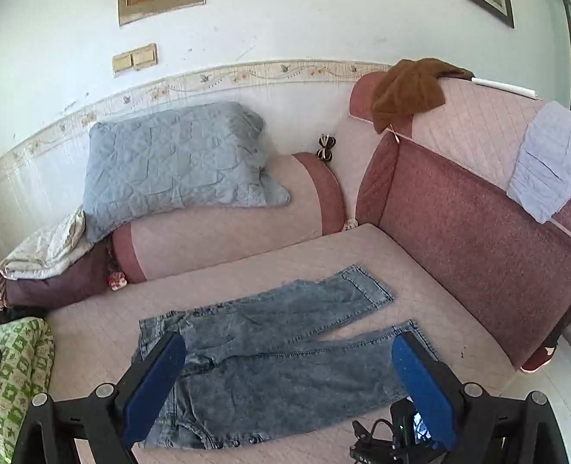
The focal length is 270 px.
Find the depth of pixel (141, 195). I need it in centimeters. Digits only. 69.5
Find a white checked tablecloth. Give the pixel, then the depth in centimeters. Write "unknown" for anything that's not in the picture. unknown
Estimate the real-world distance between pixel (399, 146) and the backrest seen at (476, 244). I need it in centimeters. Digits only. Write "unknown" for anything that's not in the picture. 43.1
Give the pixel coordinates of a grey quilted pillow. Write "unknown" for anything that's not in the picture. (178, 161)
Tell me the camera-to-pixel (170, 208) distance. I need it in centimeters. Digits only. 75.3
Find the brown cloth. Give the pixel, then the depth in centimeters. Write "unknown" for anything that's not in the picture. (412, 88), 58.8 centimetres
